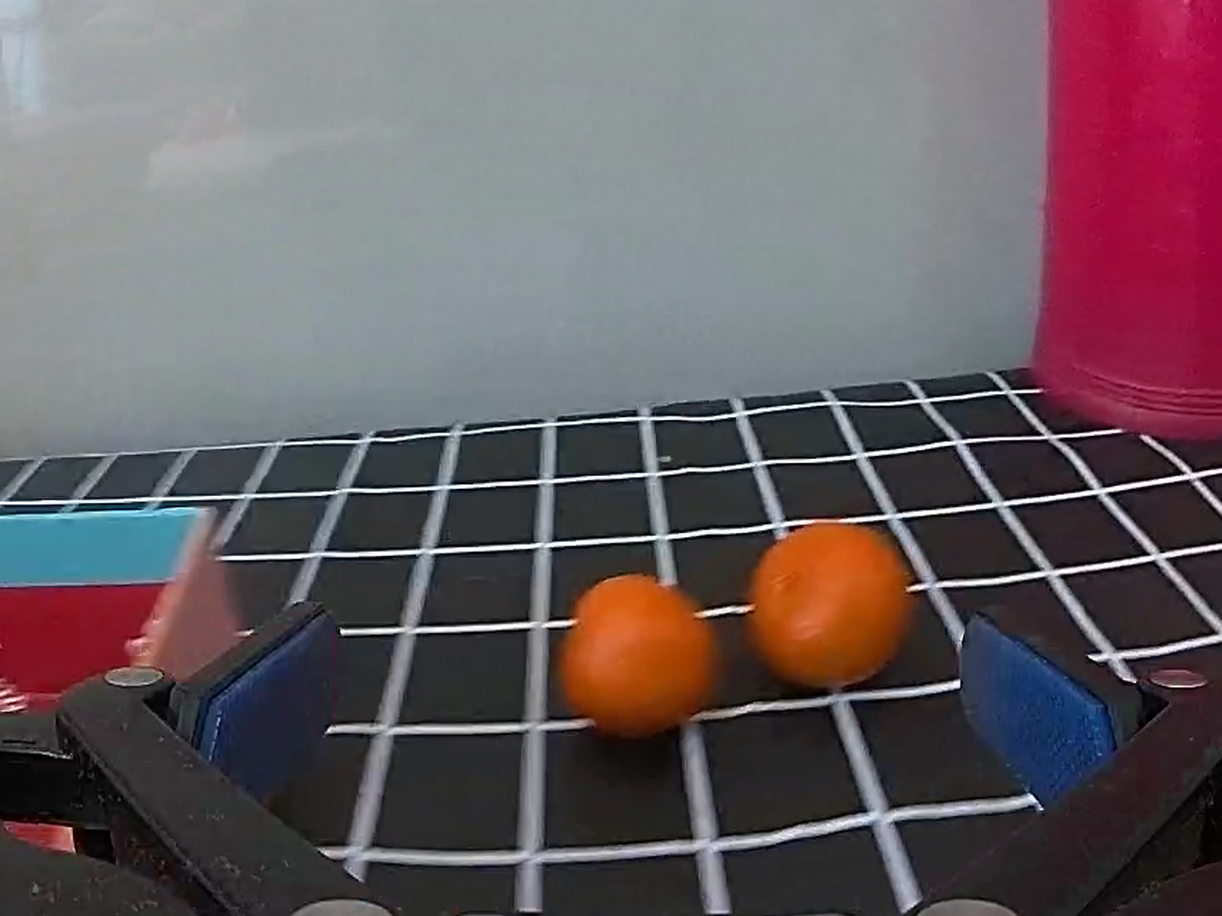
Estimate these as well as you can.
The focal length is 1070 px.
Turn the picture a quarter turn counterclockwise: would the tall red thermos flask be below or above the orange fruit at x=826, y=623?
above
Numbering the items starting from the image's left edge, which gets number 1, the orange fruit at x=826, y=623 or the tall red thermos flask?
the orange fruit
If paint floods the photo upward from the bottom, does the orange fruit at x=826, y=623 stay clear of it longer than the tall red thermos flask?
no
